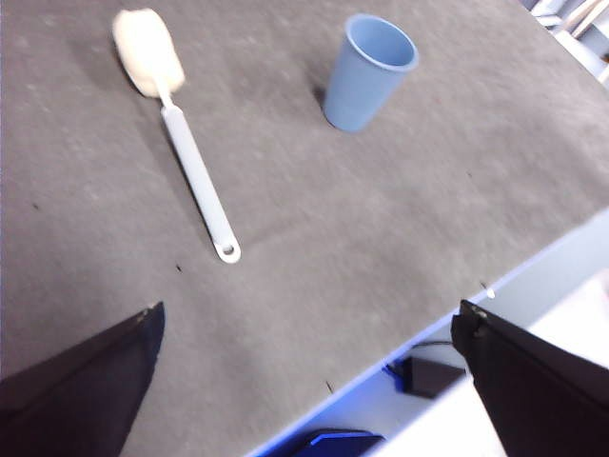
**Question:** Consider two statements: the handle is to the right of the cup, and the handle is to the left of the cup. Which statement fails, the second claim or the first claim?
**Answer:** The first claim

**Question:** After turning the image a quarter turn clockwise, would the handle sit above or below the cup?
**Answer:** Above

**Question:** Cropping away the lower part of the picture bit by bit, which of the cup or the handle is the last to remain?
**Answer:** The cup

